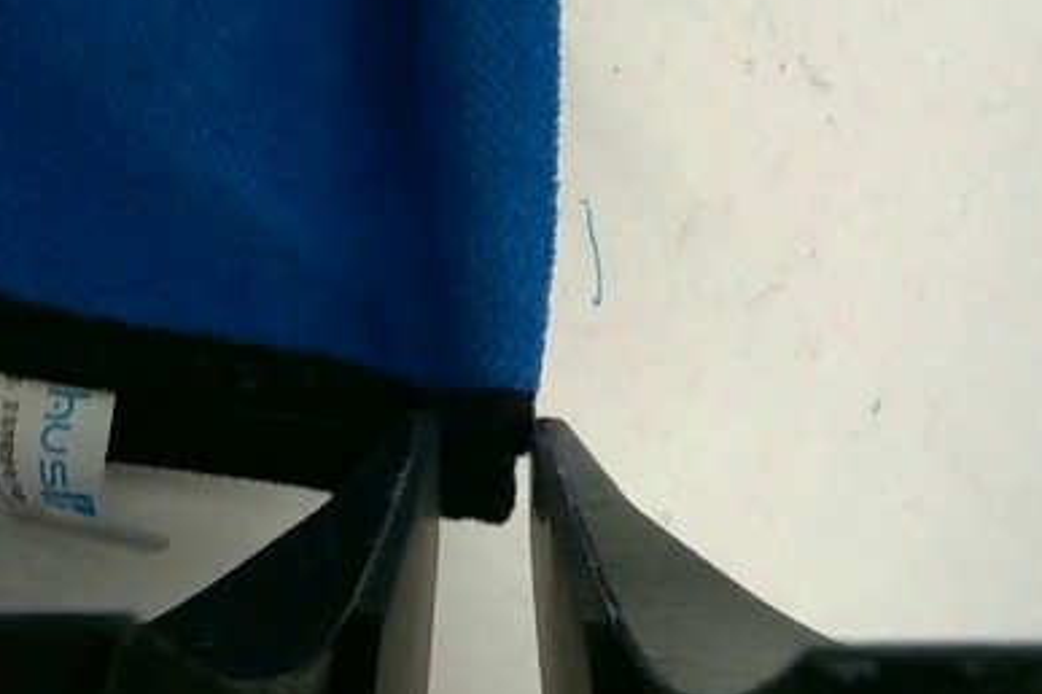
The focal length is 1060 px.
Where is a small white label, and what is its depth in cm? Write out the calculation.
Location: (25, 437)
Edges: (50, 513), (72, 386)
Apparent size = √((72 − 50)² + (513 − 386)²) = 129 px
Actual size ≈ 1.7 cm
Depth = focal length × actual size / apparent size = 1060 × 1.7 / 129 = 14.0 cm
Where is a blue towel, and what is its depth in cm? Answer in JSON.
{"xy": [98, 4], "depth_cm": 13.7}
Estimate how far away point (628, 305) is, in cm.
24.1
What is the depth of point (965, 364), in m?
0.353
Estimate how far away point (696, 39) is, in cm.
24.2
